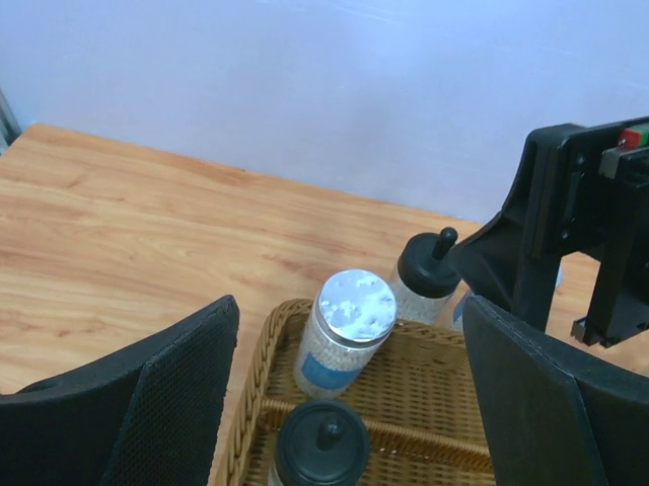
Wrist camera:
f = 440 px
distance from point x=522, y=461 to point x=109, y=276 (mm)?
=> 462
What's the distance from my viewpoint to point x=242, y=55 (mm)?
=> 470
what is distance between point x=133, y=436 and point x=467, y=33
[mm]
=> 442
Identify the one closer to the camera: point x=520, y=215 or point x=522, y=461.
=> point x=522, y=461
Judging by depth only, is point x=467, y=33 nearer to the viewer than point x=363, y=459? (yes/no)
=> no
